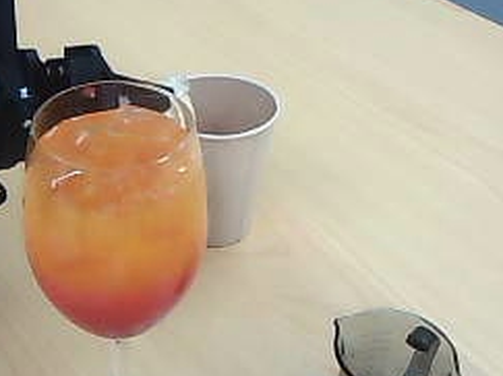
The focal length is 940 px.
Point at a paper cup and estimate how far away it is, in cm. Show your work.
Pixel: (226, 153)
Endpoints: (227, 75), (251, 215)
Size in pixels = sqrt((251 - 227)^2 + (215 - 75)^2) = 142 px
Actual size: about 9.2 cm
Distance from the camera = focal length * actual size / size in pixels = 940 * 9.2 / 142 = 60.9 cm
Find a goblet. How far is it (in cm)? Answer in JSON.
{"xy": [116, 230], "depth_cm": 35.9}
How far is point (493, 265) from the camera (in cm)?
59.9
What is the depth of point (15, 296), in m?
0.567
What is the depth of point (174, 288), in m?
0.383
